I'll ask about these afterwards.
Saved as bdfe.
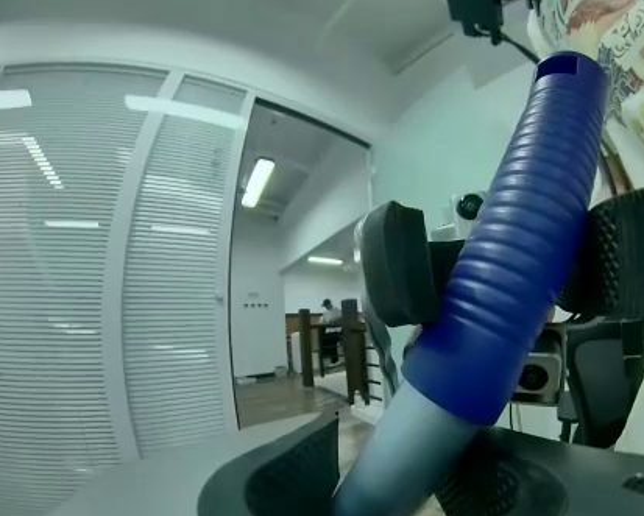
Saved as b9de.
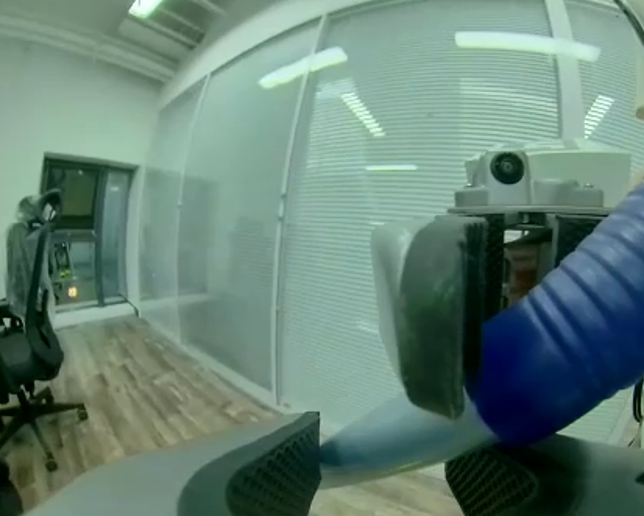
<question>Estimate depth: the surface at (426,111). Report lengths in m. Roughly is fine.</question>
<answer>0.9 m.</answer>
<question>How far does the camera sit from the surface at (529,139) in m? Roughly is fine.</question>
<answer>0.6 m.</answer>
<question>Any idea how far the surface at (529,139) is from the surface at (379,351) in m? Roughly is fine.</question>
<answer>1.1 m.</answer>
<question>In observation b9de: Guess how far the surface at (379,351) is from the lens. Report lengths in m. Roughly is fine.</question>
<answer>0.9 m.</answer>
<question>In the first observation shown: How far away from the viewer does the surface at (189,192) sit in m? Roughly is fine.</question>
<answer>1.1 m.</answer>
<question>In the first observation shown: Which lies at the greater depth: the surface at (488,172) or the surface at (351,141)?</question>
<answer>The surface at (351,141).</answer>
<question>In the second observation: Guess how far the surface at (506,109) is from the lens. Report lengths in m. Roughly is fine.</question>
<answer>0.7 m.</answer>
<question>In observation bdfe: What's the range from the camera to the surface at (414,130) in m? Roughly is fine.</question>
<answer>1.4 m.</answer>
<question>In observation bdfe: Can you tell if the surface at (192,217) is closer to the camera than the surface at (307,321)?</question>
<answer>Yes.</answer>
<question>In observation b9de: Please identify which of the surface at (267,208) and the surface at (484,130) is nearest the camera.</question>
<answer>The surface at (484,130).</answer>
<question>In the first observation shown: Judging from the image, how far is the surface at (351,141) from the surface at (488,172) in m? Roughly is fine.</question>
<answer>1.2 m.</answer>
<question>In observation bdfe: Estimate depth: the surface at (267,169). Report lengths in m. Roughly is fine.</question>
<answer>3.2 m.</answer>
